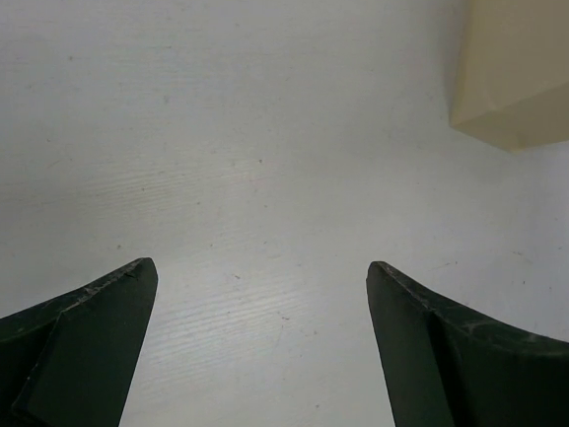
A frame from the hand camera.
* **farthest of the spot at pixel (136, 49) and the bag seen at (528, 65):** the bag seen at (528, 65)
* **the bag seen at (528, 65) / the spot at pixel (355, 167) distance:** 18.0 centimeters
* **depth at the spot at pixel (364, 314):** 36.6 centimeters
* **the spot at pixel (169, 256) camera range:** 29.3 centimeters
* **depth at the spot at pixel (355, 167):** 37.3 centimeters
